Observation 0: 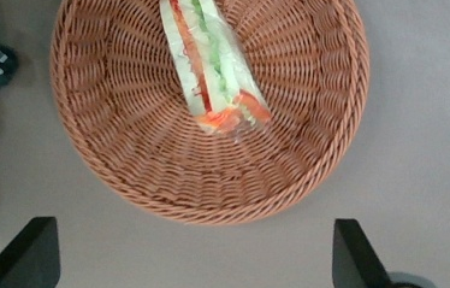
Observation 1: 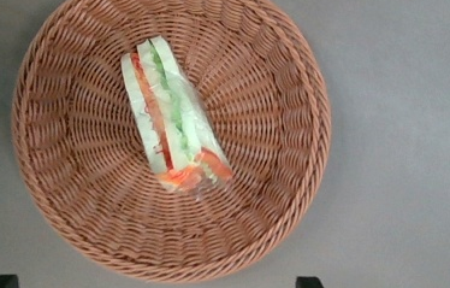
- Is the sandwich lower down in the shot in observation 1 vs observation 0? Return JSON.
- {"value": "yes"}
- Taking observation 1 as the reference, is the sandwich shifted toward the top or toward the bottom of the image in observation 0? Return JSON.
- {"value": "toward the top"}
